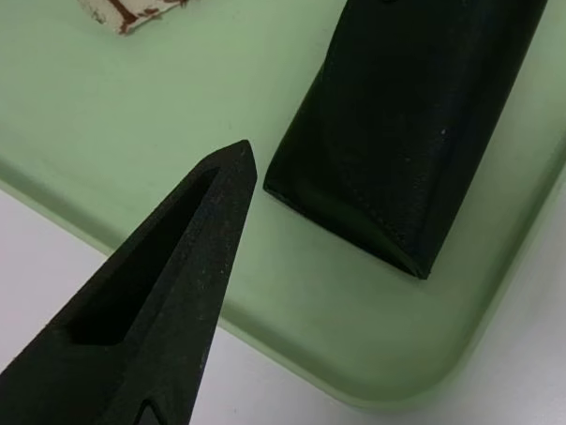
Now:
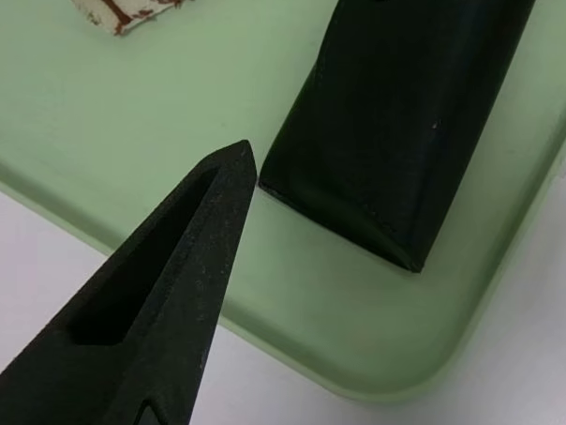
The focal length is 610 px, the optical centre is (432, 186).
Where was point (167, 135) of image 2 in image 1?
[171, 136]
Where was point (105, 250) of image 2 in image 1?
[108, 251]
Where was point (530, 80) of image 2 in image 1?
[540, 84]
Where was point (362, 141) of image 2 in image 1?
[369, 145]
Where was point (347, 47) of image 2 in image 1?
[355, 49]
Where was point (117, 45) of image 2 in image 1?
[121, 44]
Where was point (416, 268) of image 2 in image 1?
[423, 275]
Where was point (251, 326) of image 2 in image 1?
[254, 331]
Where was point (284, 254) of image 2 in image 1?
[289, 258]
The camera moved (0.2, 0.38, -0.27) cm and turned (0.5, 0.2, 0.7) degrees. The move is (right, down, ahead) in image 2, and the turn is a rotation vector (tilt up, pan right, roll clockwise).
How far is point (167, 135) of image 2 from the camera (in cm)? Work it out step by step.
Match in image 1: (171, 136)
Lens distortion: small
Corrected for the turn = (171, 136) rotated by (-0.5, -0.2, -0.7) degrees = (168, 144)
Shift in y = 144 − 135 = 9 px, too small to triangulate
Depth ≈ 24.6 cm
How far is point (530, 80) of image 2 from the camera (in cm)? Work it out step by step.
Match in image 1: (540, 84)
Lens distortion: small
Corrected for the turn = (540, 84) rotated by (-0.5, -0.2, -0.7) degrees = (536, 88)
Shift in y = 88 − 80 = 8 px, too small to triangulate
Depth ≈ 24.7 cm
